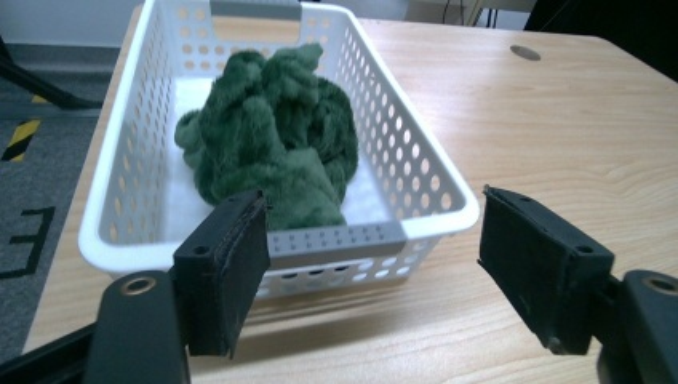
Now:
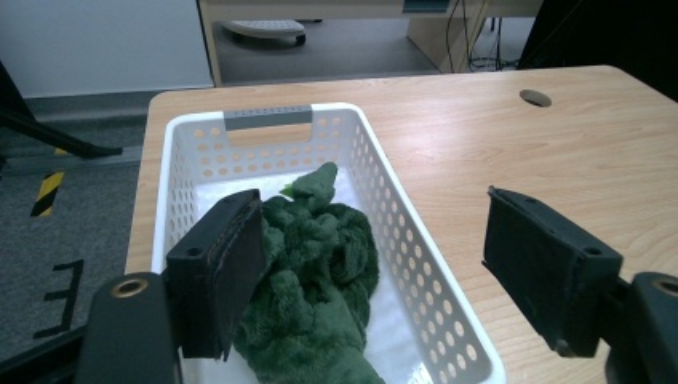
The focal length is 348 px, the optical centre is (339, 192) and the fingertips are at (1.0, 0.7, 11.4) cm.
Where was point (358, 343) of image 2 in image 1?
[332, 194]
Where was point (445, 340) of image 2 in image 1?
[420, 205]
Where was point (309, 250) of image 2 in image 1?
[286, 85]
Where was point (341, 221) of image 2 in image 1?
[322, 91]
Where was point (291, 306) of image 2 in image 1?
[263, 128]
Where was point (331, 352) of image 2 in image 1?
[301, 183]
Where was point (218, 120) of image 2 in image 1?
[203, 2]
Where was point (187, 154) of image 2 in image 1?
[168, 37]
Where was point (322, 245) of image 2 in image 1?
[301, 87]
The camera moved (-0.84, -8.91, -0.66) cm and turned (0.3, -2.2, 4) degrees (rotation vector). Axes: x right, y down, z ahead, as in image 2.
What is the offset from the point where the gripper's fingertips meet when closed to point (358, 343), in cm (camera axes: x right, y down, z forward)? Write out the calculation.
Match in image 1: (332, 194)
Lens distortion: small
Without the rotation = (332, 194) rotated by (-0.3, 2.2, -4) degrees = (346, 196)
Disparity in y = 196 - 343 = -147 px
Pixels from centre = 196 - 192 = 4 px
Depth = (focal length * move down - pixels from centre * move ahead) / disparity = (348 * (-8.91) - 4 * (-0.66)) / (-147) = (-3100.68 - (-2.64)) / (-147) = -3098.04 / (-147) = 21.1 cm
Right of the camera = (x - centre x) * depth / focal length = (358 - 339) * 21.1 / 348 = 1.2 cm
Down from the camera = (y - centre y) * depth / focal length = (343 - 192) * 21.1 / 348 = 9.2 cm
From the fingertips = (right, down, depth) - fingertips = (1.2, 9.2, 21.1) - (1.0, 0.7, 11.4) = (0.2, 8.5, 9.7) cm
Would closing now pinch that exact spot? no
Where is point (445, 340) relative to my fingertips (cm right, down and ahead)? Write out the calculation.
Match in image 1: (420, 205)
Lens distortion: small
Without the rotation = (420, 205) rotated by (-0.3, 2.2, -4) degrees = (435, 201)
Disparity in y = 201 - 340 = -139 px
Pixels from centre = 201 - 192 = 9 px
Depth = (focal length * move down - pixels from centre * move ahead) / disparity = (348 * (-8.91) - 9 * (-0.66)) / (-139) = (-3100.68 - (-5.94)) / (-139) = -3094.74 / (-139) = 22.3 cm
Right of the camera = (x - centre x) * depth / focal length = (445 - 339) * 22.3 / 348 = 6.8 cm
Down from the camera = (y - centre y) * depth / focal length = (340 - 192) * 22.3 / 348 = 9.5 cm
From the fingertips = (right, down, depth) - fingertips = (6.8, 9.5, 22.3) - (1.0, 0.7, 11.4) = (5.8, 8.8, 10.9) cm
Would closing now pinch that exact spot? no
